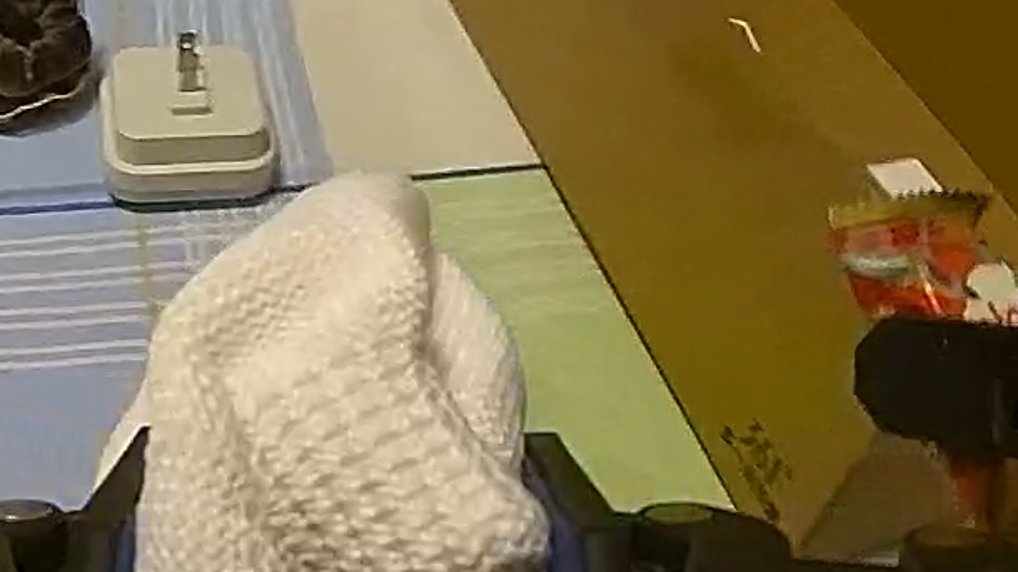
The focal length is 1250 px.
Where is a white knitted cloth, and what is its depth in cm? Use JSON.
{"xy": [347, 449], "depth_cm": 11.7}
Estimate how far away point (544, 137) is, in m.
0.497
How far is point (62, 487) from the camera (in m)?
0.365
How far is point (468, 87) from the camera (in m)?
0.538
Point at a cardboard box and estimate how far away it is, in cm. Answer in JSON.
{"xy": [656, 82], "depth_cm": 40.0}
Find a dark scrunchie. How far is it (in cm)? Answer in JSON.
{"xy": [22, 49], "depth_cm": 47.5}
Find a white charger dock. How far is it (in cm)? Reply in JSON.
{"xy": [189, 132], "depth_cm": 45.3}
